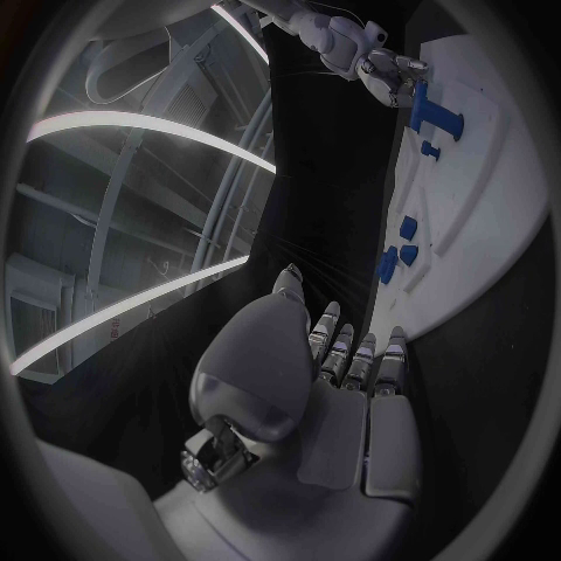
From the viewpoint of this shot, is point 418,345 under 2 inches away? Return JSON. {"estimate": false}
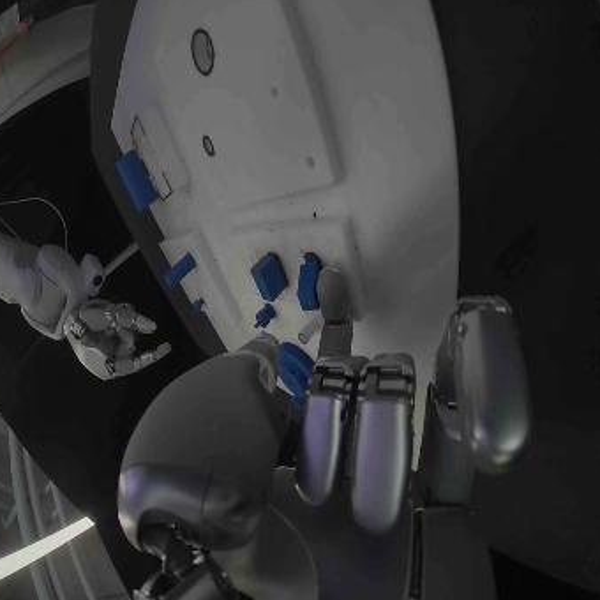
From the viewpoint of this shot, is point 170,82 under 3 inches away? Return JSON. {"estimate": false}
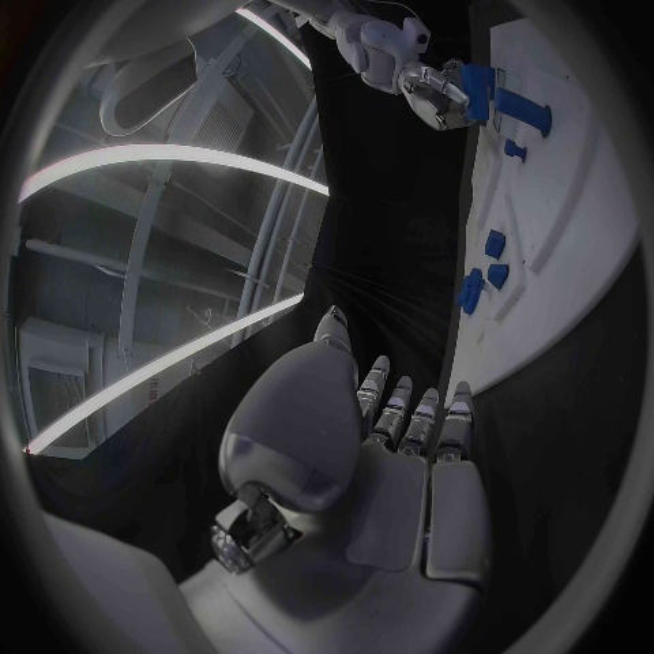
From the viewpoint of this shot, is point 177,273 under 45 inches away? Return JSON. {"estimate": false}
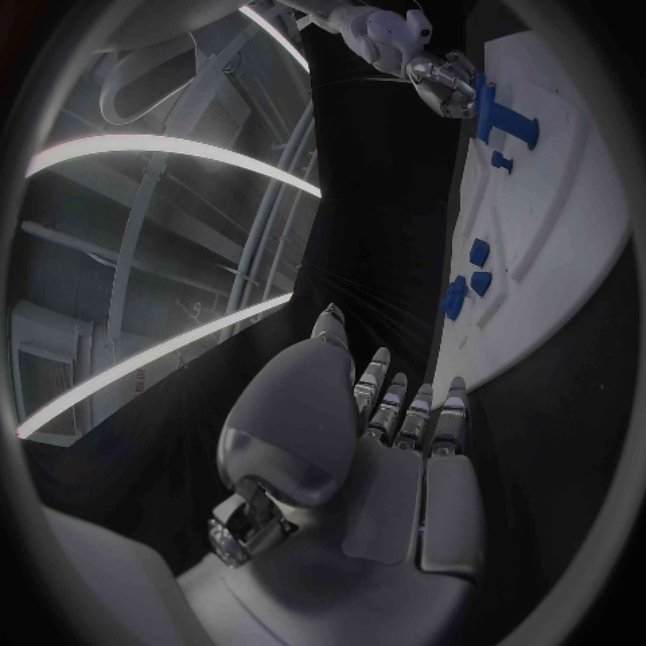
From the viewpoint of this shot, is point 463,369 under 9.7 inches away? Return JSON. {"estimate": true}
